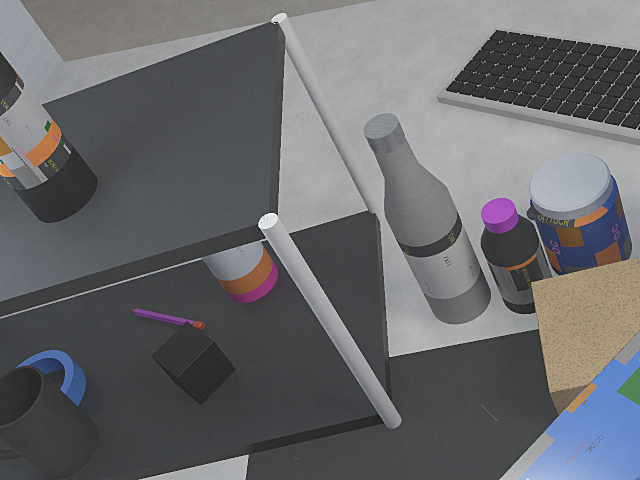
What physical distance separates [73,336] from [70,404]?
16.5 cm

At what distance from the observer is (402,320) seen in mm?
928

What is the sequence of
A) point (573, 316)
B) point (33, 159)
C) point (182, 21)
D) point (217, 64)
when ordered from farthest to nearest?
point (182, 21), point (217, 64), point (573, 316), point (33, 159)

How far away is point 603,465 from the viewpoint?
0.44 m

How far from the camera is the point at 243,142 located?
29.53 inches

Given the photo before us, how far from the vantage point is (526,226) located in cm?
82.2

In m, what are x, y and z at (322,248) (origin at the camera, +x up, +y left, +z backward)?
(-0.009, -0.003, -1.018)

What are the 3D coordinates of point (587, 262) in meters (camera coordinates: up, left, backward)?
(-0.020, -0.239, -0.843)

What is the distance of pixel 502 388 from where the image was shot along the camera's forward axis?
830 mm

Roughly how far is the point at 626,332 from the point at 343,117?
1.750 feet

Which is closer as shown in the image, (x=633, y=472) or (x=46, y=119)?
(x=633, y=472)

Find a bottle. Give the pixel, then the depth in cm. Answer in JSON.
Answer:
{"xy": [427, 227], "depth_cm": 80.6}

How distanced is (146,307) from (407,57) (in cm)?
46.7

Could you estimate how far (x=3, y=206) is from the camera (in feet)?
2.71

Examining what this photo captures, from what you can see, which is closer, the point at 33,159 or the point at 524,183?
the point at 33,159

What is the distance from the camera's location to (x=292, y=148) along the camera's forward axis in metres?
1.19

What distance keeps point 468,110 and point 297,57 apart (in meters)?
0.30

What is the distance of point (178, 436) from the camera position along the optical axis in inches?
36.17
